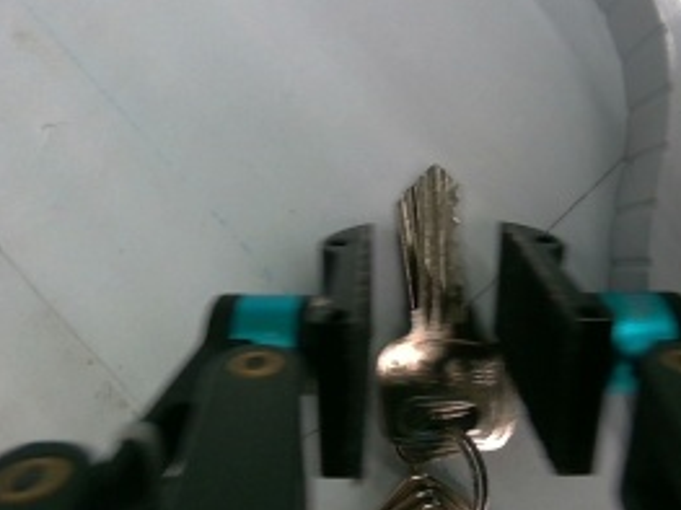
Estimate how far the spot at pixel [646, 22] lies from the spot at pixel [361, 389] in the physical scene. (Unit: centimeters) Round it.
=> 8
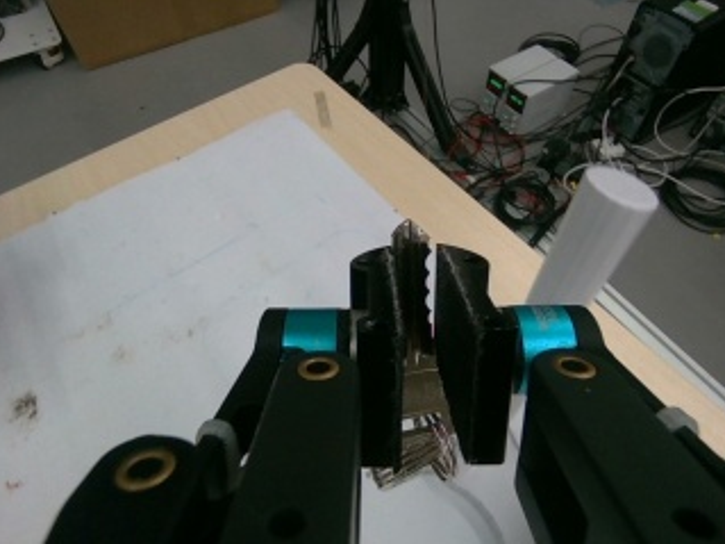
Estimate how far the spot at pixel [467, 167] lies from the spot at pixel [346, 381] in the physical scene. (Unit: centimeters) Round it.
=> 143
